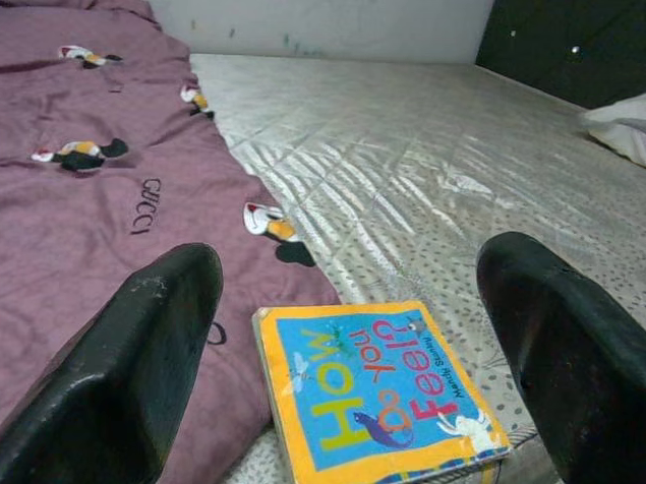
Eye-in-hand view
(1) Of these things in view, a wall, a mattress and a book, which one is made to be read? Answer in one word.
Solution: Book
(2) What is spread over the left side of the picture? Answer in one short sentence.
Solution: It is a purple cloth printed with cartoon characters.
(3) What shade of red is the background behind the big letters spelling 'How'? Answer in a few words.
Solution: It's blue, not red.
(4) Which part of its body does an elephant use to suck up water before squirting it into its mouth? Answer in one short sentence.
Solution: An elephant uses its trunk.
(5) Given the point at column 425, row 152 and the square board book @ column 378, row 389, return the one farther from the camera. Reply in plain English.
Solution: Checking the point at column 425, row 152 against the square board book @ column 378, row 389, the farther from the camera turns out to be the point at column 425, row 152.
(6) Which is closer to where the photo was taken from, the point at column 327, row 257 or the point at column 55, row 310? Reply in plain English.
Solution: In this photo, of the point at column 327, row 257 and the point at column 55, row 310, the one closer to the camera is the point at column 55, row 310.
